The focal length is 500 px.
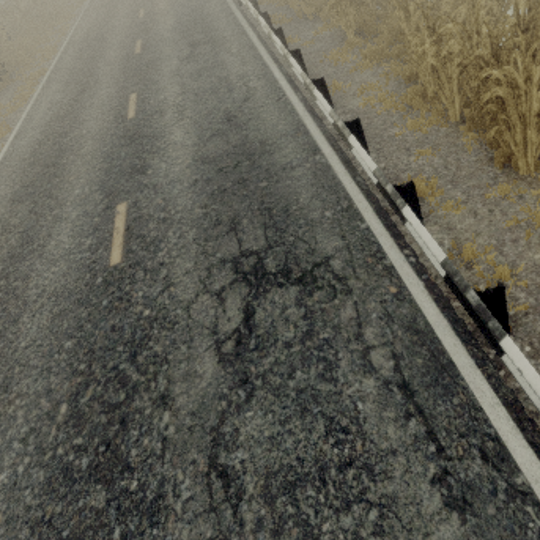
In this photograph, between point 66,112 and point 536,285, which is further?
point 66,112

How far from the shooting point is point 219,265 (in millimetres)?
6970

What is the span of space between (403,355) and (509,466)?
1.38m

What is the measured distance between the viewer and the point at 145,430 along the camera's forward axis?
5.45 meters

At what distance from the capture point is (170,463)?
5.06 metres

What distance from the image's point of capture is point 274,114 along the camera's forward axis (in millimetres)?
10045

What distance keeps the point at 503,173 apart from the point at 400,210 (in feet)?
7.58

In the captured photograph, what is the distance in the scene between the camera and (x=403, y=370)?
15.9ft

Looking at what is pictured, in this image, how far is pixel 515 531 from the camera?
3607 millimetres

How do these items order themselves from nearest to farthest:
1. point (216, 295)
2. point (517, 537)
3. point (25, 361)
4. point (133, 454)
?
point (517, 537)
point (133, 454)
point (216, 295)
point (25, 361)

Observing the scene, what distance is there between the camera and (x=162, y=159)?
32.9 ft

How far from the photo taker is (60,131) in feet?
44.2

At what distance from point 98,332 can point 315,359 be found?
302 cm

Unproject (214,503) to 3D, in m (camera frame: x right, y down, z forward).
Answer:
(-0.42, 1.93, 4.62)

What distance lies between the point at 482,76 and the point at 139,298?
525 cm

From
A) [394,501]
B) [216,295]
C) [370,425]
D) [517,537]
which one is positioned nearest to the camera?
[517,537]

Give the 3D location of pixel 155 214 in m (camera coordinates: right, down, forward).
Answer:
(-1.81, -0.94, 8.55)

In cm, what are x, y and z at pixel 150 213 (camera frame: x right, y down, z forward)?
(-191, -98, 864)

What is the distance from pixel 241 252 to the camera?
7013 millimetres

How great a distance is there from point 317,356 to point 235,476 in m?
1.33

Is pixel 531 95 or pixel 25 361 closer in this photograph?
pixel 531 95

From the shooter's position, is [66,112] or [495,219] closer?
[495,219]

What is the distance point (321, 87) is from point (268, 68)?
3.89 metres
